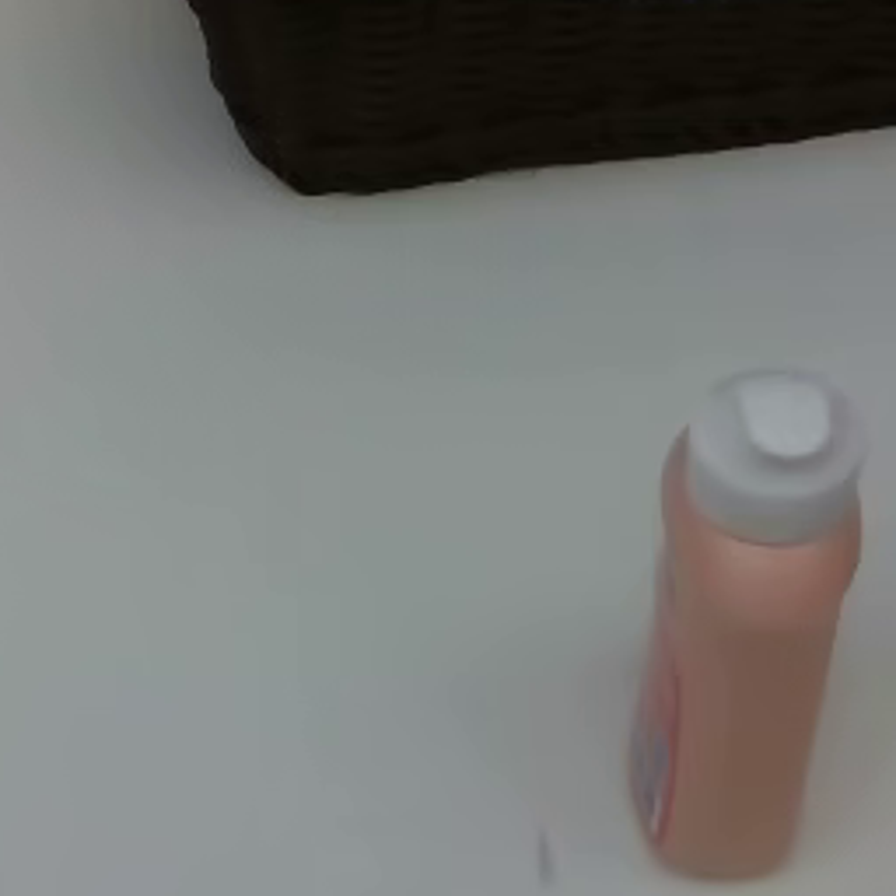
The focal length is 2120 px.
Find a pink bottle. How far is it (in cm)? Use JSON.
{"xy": [764, 470], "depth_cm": 33.9}
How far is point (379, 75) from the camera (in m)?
0.50
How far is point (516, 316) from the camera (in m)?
0.52
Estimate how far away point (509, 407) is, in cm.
50.0
